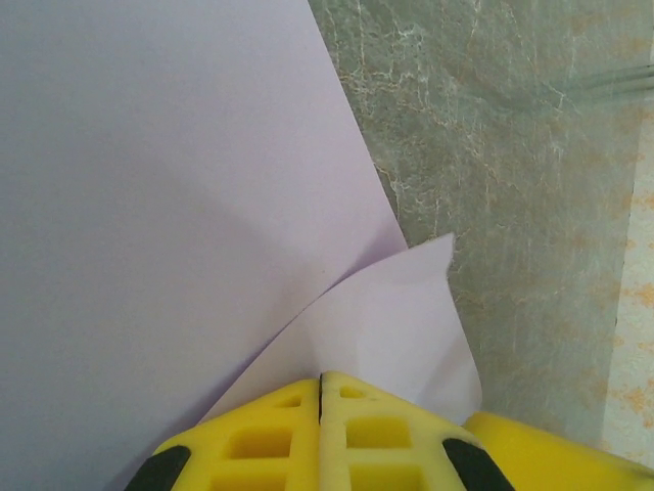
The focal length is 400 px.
The direct distance between the spot at (285, 204) and the sheet @ (154, 205) works out to 1.1in.
In camera coordinates, the sheet @ (154, 205) has a depth of 2.6in.
From the spot at (110, 380) to the spot at (318, 349) it is 1.8in.
The spot at (110, 380) and the spot at (581, 446) differ in depth, and the closer of them is the spot at (110, 380).
The camera sees the spot at (318, 349) at a depth of 3.8in.
The segment joining the spot at (441, 230) and the spot at (502, 287) has a length of 2.7in.
